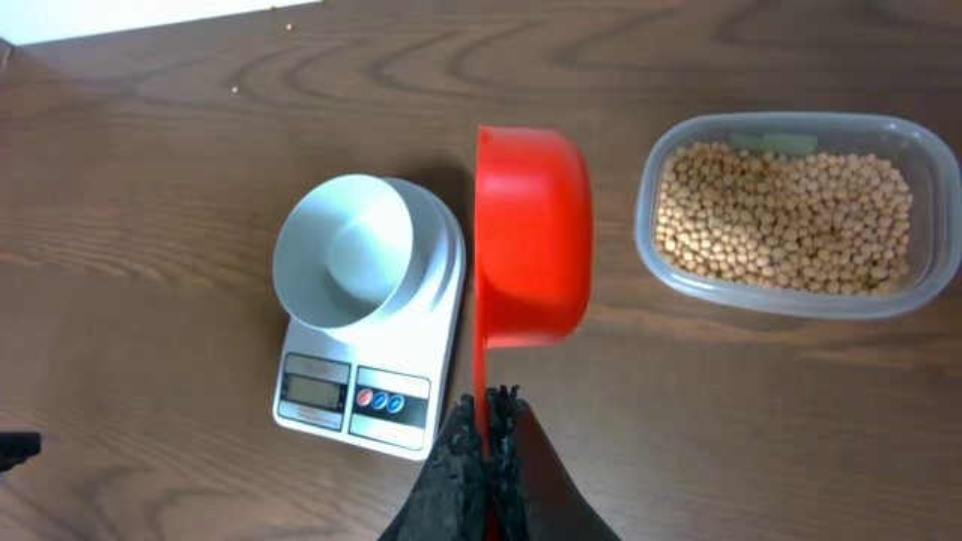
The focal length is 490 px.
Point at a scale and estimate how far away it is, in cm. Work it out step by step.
Pixel: (363, 373)
Endpoints: (342, 440), (383, 179)
Span in pixels = sqrt((383 - 342)^2 + (440 - 179)^2) = 264 px
True span ≈ 21.1 cm
Depth = focal length * true span / span in pixels = 490 * 21.1 / 264 = 39.2 cm
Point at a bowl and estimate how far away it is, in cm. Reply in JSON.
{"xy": [890, 137], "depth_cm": 27.7}
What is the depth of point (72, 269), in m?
0.584
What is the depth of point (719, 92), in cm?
38.3
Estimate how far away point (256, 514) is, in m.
0.415
